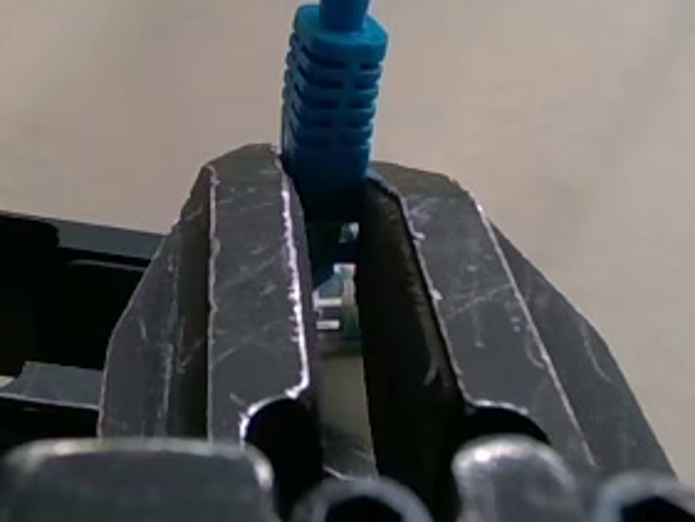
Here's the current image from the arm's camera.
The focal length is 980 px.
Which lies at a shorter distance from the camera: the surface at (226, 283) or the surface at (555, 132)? The surface at (226, 283) is closer to the camera.
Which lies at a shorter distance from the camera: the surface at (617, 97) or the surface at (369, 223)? The surface at (369, 223) is closer to the camera.
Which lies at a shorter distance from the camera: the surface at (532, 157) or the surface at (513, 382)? The surface at (513, 382) is closer to the camera.
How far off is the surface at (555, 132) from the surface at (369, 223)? It comes to 8.8 centimetres.
